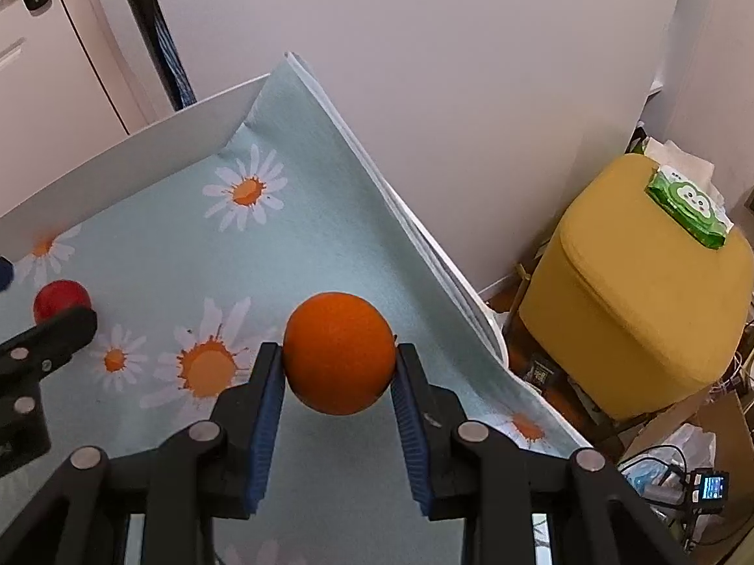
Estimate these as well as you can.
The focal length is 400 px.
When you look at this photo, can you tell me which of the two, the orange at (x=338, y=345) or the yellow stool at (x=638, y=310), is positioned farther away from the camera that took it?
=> yellow stool
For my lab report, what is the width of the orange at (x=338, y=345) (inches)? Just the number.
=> 1.3
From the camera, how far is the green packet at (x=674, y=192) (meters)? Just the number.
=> 0.519
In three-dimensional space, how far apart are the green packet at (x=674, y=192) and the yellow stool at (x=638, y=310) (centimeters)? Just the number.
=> 26.5
